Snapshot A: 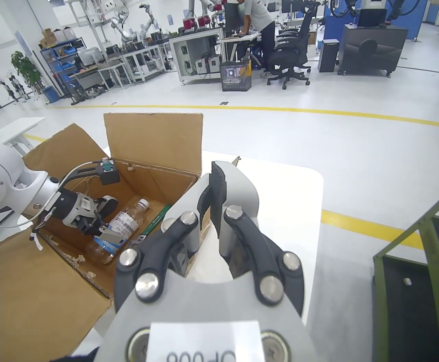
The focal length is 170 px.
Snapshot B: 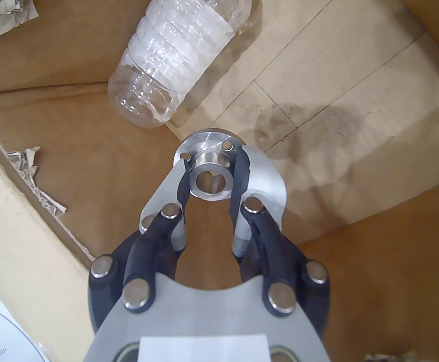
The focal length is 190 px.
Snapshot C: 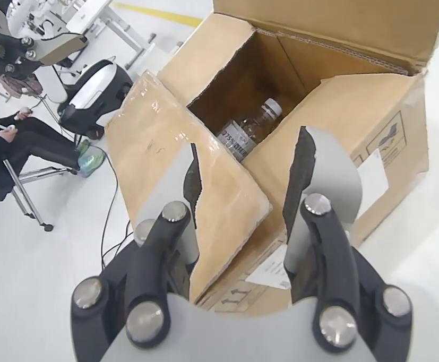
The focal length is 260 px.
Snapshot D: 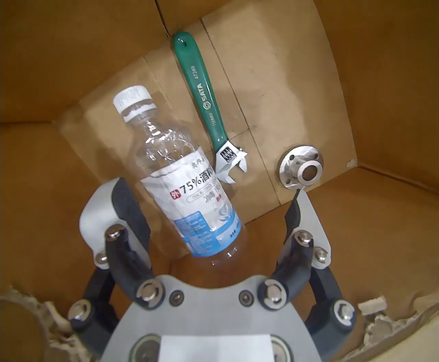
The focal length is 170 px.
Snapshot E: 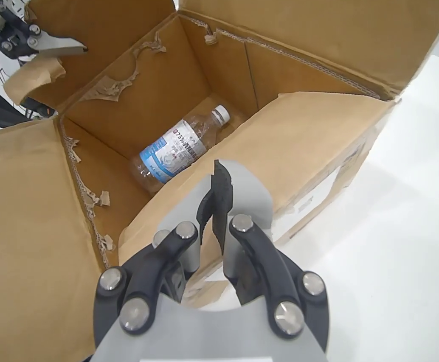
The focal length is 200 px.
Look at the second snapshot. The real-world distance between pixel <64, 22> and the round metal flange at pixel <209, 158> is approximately 0.14 metres.
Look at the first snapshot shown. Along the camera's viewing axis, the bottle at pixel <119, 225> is 0.41 metres out.
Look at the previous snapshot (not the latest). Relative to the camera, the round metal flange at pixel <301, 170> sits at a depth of 0.18 metres.
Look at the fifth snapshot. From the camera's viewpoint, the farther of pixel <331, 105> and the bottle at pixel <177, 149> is the bottle at pixel <177, 149>.
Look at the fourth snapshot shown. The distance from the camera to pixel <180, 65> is 0.15 metres.
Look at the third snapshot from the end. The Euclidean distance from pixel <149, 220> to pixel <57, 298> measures 2.04 metres.
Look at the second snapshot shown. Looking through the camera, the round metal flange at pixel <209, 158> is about 0.12 metres away.
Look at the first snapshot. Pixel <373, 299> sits 0.67 metres from the camera.
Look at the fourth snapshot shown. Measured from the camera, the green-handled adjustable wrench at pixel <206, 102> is 0.16 metres away.
